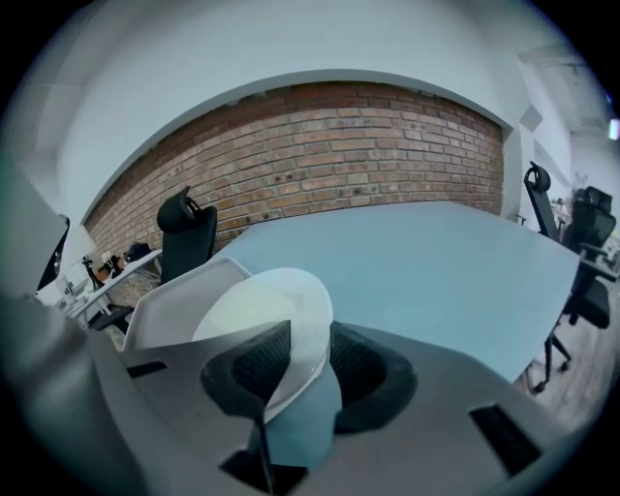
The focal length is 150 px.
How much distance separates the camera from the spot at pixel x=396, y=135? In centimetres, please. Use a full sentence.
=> The depth of the spot at pixel x=396, y=135 is 60.3 cm.
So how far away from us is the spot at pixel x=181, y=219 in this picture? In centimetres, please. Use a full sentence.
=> The spot at pixel x=181, y=219 is at a depth of 51.1 cm.
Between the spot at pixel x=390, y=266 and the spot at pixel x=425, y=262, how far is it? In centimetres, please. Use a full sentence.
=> As the crow flies, the spot at pixel x=425, y=262 to the spot at pixel x=390, y=266 is 7.2 cm.
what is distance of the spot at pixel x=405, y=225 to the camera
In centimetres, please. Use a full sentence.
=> The distance from the camera to the spot at pixel x=405, y=225 is 41.6 cm.
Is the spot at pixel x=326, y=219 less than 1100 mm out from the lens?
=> Yes.
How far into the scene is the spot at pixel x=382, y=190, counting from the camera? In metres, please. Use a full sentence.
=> The spot at pixel x=382, y=190 appears at a camera distance of 0.733 m.
